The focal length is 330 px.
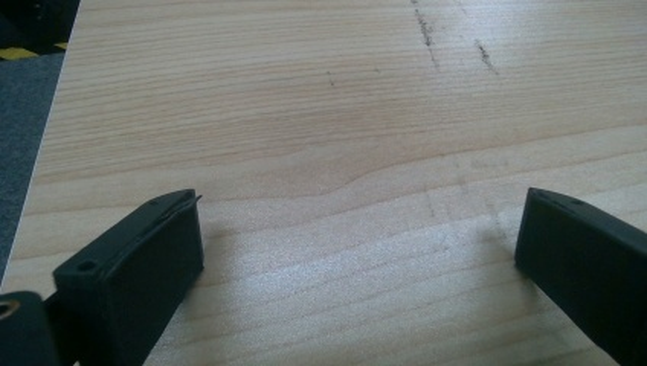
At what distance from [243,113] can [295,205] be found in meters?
0.04

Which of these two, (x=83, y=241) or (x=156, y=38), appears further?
(x=156, y=38)

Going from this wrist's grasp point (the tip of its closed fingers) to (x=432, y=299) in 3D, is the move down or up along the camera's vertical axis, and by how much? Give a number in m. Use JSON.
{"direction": "down", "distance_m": 0.025}

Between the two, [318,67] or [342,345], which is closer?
[342,345]

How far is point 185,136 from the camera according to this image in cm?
11.7

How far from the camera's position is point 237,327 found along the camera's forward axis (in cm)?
8.9

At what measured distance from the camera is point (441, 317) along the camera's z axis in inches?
3.54

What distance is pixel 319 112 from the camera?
122 millimetres

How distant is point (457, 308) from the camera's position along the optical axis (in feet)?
0.30

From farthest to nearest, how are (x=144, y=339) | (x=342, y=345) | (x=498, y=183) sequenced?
(x=498, y=183)
(x=342, y=345)
(x=144, y=339)

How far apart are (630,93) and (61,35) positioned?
1.35m

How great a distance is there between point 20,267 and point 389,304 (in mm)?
108

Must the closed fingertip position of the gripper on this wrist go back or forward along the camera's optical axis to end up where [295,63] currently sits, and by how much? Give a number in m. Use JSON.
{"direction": "forward", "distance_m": 0.019}

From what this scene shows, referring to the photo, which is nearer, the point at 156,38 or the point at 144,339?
the point at 144,339

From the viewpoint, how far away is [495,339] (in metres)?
0.09

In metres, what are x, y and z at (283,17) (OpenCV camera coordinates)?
(-0.018, -0.073, 0.145)

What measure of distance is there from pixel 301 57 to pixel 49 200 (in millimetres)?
102

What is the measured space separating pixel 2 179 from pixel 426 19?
3.551 feet

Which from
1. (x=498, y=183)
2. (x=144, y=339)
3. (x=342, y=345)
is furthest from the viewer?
(x=498, y=183)

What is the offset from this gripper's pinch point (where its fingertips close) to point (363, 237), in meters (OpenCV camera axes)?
(0.002, 0.009, -0.013)

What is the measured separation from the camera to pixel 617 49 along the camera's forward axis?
0.442ft

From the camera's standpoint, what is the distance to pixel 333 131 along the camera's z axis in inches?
4.64

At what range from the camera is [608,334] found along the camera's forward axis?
66 millimetres

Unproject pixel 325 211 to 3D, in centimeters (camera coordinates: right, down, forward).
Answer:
(0.1, 0.9, 10.4)

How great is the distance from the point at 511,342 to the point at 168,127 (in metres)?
0.13

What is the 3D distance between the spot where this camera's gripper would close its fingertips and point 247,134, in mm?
44

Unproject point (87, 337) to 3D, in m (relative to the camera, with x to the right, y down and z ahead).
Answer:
(-0.040, 0.026, 0.056)
